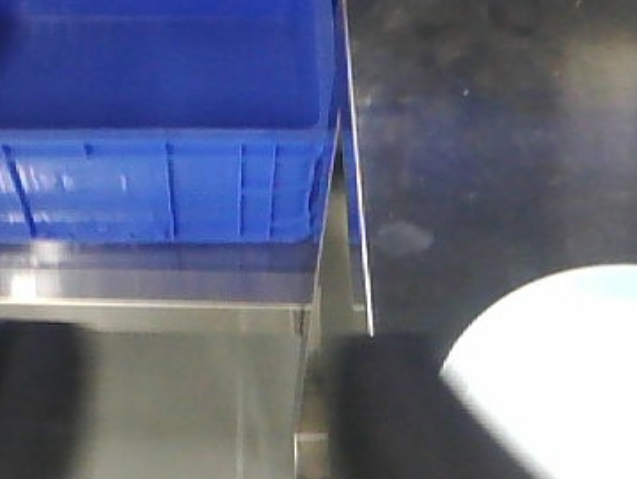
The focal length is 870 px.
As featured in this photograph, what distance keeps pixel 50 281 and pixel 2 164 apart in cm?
13.0

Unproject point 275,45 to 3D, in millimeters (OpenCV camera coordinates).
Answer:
(-46, -215, 967)

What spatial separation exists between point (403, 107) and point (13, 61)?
64.2cm

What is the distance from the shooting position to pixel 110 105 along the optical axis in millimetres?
905

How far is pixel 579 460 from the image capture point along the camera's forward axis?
0.337 meters

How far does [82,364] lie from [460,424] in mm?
46

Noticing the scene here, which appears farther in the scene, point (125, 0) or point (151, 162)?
point (125, 0)

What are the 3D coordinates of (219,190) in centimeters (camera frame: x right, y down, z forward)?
(-8.6, -4.2, 76.6)

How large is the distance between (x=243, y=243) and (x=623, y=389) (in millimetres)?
516

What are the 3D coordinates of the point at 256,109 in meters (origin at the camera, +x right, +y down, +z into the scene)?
(-0.064, -0.137, 0.916)

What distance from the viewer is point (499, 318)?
1.191ft

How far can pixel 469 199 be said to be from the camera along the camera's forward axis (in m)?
0.397

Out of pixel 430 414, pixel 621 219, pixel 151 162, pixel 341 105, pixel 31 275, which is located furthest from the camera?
pixel 31 275

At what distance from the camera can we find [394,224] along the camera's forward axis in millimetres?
387

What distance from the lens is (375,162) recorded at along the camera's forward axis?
15.93 inches

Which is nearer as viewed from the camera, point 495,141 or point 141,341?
point 495,141

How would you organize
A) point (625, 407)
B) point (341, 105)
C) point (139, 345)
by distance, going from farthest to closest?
1. point (139, 345)
2. point (341, 105)
3. point (625, 407)

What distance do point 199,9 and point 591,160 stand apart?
651mm

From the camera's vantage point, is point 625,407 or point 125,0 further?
point 125,0

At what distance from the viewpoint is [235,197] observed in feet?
2.544

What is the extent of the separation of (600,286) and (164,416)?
88.4 cm

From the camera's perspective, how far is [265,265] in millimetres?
822

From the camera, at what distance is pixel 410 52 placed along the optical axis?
1.457 feet
